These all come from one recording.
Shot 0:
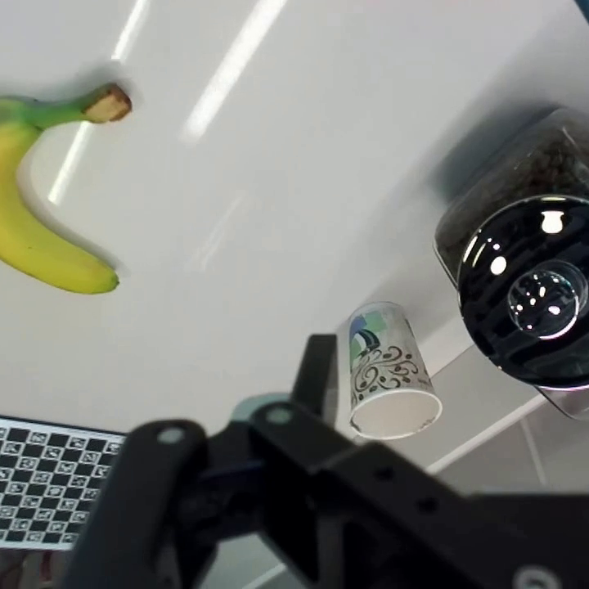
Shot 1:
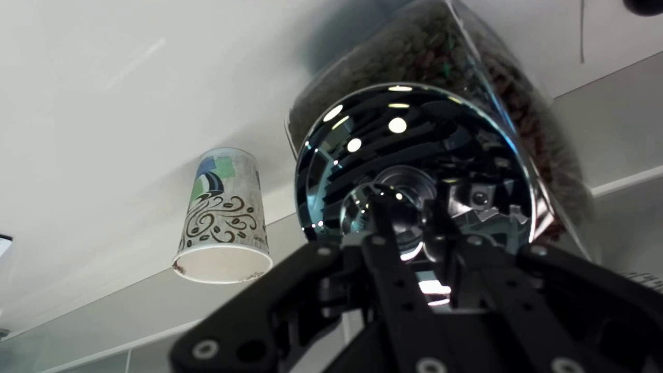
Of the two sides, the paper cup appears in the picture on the left.
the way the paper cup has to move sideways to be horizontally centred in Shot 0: left.
